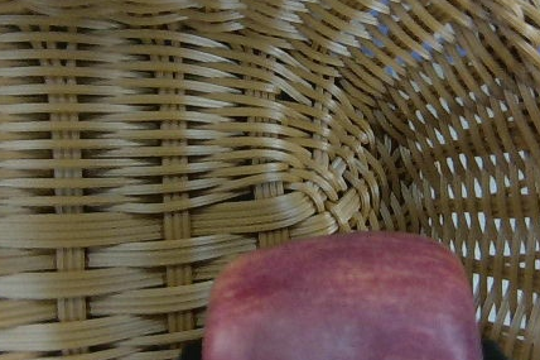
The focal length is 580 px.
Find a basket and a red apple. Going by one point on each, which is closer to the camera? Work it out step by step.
Basket: pixel (169, 65), depth ≈ 19.6 cm
Red apple: pixel (343, 346), depth ≈ 12.9 cm
Compare the depths: 12.9 < 19.6
Closer: red apple
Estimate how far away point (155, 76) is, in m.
0.20
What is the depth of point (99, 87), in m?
0.19
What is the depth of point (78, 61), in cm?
19.1
